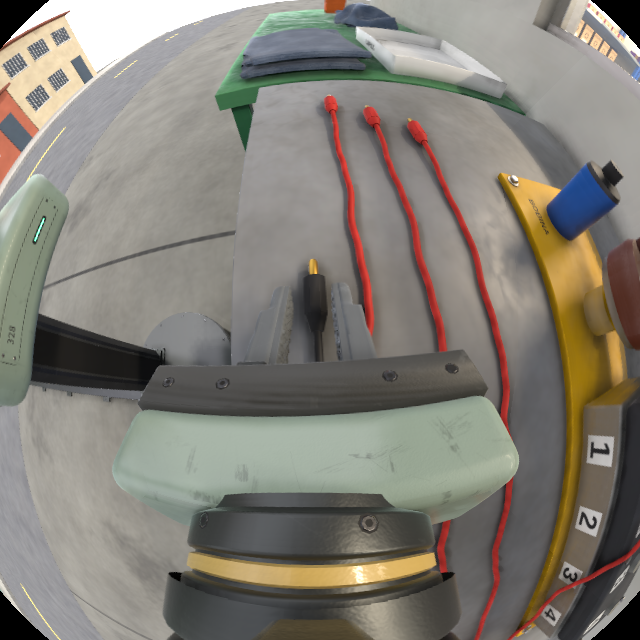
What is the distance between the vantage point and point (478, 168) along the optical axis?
0.23 m

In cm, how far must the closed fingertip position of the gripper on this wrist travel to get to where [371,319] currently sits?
4.6

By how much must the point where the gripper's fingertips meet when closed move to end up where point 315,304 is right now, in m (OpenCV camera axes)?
(0.002, 0.004, 0.007)

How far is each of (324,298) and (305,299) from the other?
0.043ft

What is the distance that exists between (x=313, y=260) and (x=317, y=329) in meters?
0.05

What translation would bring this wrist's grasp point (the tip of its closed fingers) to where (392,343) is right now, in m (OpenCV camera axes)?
(0.058, 0.031, 0.014)

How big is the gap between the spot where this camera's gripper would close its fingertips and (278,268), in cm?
5.0

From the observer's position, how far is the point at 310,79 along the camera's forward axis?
32.7 centimetres

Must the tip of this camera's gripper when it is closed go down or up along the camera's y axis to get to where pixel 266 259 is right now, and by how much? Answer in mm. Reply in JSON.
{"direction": "up", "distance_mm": 35}

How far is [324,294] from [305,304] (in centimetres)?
1.5

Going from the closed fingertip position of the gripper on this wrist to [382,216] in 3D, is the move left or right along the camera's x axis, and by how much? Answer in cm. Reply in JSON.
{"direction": "right", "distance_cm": 6.0}

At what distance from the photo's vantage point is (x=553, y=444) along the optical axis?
0.14 m

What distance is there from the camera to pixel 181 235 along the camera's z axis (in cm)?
118.0

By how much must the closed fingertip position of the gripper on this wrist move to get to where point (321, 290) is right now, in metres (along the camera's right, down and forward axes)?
(0.006, -0.006, 0.011)

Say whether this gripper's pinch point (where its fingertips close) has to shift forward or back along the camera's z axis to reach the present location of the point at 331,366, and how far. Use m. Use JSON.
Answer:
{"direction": "back", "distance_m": 0.087}

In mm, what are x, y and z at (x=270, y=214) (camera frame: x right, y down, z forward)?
(-44, -94, 210)

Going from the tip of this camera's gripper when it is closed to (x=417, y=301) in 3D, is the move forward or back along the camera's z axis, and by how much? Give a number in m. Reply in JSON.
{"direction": "forward", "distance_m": 0.021}

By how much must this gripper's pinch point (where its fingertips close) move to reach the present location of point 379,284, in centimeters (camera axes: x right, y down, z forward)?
(5.1, -1.3, 2.6)

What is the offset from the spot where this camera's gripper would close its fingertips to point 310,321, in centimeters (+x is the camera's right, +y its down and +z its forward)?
(-0.1, 1.5, 0.7)

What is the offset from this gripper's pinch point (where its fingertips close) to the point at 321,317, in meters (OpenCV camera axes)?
(0.006, 0.013, 0.007)
